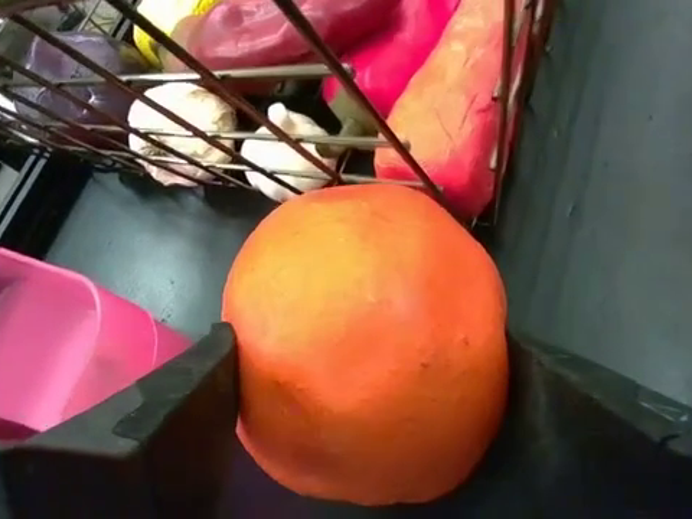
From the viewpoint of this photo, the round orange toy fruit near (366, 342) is 88 millimeters away.
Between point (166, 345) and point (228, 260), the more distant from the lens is point (228, 260).
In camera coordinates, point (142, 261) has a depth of 218 millimeters.
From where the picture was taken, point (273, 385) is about 89 millimeters away.
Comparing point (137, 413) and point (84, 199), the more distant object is point (84, 199).
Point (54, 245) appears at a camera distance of 252 millimeters.
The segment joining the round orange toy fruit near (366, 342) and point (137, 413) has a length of 41 millimeters.
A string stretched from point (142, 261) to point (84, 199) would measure 74 millimeters.
